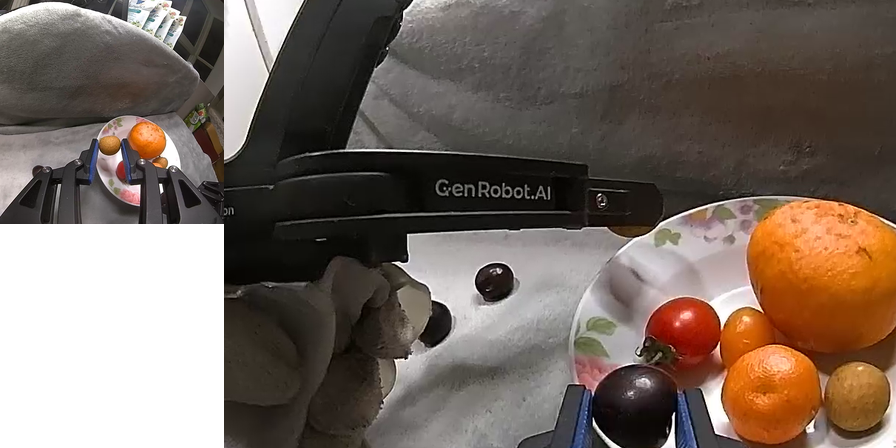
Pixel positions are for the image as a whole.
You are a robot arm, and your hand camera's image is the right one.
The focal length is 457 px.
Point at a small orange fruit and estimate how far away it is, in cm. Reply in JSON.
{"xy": [746, 335], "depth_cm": 18.4}
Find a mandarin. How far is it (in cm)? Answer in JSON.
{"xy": [770, 394], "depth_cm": 15.0}
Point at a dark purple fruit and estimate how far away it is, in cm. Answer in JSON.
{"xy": [635, 416], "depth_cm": 11.6}
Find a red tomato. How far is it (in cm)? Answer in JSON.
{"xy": [683, 330], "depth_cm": 18.9}
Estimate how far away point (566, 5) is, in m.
0.22
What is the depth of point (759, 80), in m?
0.21
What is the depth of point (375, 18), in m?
0.09
